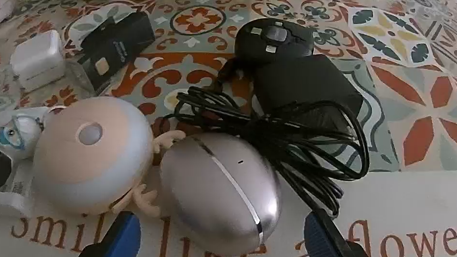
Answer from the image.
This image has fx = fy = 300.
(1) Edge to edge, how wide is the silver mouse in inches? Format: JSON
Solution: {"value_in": 2.4}
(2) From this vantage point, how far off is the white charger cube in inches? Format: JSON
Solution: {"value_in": 7.6}
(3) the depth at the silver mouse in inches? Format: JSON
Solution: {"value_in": 5.0}
